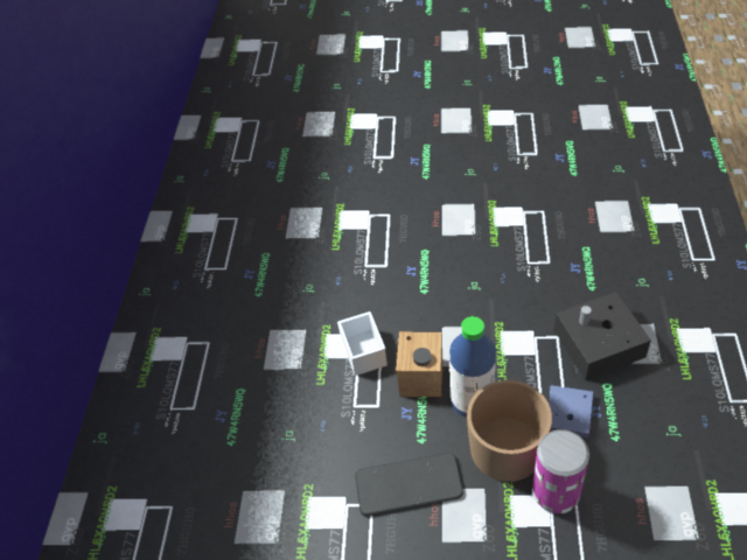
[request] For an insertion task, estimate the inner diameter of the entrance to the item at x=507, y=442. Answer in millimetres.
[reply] 106 mm.
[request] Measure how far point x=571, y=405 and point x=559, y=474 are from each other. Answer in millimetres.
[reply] 199 mm.
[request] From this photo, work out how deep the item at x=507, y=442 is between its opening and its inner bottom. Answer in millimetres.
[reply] 89 mm.
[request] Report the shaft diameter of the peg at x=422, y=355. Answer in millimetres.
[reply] 27 mm.
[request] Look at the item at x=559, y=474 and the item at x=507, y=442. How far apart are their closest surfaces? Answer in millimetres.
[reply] 5 mm.
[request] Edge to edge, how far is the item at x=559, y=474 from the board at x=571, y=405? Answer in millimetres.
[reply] 61 mm.
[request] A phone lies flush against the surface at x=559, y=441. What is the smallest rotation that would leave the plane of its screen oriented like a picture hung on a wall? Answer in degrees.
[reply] 90 degrees.
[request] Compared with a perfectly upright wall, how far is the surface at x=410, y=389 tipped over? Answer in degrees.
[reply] 0 degrees.
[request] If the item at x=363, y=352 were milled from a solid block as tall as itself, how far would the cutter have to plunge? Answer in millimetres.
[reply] 44 mm.
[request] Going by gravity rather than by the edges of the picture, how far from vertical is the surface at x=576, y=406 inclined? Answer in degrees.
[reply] 90 degrees.
